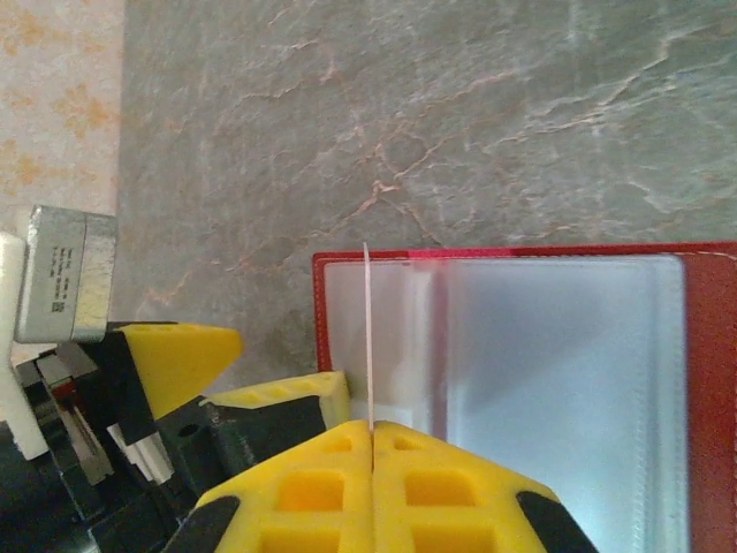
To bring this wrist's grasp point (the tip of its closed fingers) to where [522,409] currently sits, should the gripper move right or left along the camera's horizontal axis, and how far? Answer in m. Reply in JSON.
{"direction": "right", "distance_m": 0.043}

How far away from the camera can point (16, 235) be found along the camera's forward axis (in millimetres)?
131

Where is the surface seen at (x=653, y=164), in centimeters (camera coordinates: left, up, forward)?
(-6.9, 2.7, 11.0)

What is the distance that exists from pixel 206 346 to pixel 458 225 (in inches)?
6.38

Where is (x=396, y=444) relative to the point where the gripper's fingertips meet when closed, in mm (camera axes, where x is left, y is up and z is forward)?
(-4, 4, -12)

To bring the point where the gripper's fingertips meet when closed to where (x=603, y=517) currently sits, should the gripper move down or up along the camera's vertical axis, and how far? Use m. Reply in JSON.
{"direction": "down", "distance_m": 0.028}

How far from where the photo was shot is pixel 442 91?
0.523ft

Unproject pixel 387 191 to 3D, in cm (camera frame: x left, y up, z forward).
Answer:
(-0.6, 3.2, 18.1)

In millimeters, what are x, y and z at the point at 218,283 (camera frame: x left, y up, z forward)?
(105, -8, 304)

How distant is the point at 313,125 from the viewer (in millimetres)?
219

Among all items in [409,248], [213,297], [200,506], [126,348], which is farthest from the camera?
[213,297]

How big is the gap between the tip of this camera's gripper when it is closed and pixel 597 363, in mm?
62

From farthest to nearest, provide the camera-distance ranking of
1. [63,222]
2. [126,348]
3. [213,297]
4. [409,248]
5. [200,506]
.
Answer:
[213,297] → [126,348] → [409,248] → [63,222] → [200,506]

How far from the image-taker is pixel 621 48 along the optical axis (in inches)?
4.54

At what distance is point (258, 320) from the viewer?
0.862 feet

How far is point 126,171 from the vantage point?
48.2cm

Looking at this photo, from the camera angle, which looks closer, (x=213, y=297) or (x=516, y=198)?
(x=516, y=198)

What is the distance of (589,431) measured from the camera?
0.12 metres

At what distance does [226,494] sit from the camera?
65mm

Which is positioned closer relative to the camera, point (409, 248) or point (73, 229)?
point (73, 229)

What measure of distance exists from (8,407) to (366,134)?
156mm

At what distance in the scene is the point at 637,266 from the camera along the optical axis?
109mm

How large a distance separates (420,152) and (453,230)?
0.03 m

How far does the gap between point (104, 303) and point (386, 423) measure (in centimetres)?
11.2

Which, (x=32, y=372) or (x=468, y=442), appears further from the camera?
(x=32, y=372)

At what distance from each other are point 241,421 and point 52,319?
2.68 inches

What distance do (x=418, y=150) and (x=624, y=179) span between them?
7.5 cm
